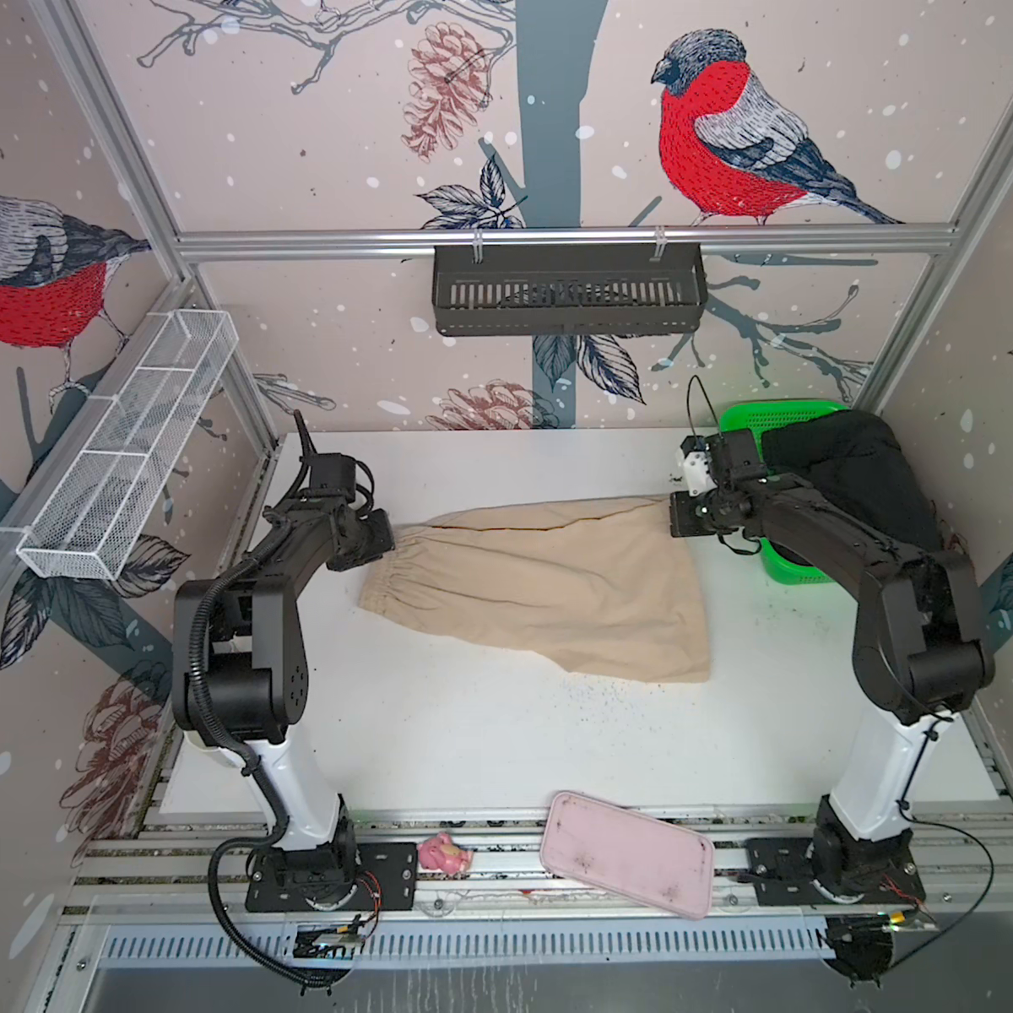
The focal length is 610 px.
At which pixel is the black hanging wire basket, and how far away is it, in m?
(505, 289), 0.953 m
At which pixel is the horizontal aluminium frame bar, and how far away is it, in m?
(453, 242), 0.937 m
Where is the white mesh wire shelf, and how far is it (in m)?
(90, 522), 0.711 m
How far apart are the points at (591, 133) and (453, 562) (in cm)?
66.1
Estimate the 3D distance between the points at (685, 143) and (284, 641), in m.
0.83
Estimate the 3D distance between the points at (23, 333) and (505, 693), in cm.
74.6
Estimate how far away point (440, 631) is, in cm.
94.8
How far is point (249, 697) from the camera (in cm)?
50.0
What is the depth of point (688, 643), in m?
0.93
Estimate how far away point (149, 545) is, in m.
0.91
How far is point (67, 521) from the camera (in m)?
0.70
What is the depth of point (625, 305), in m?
1.06
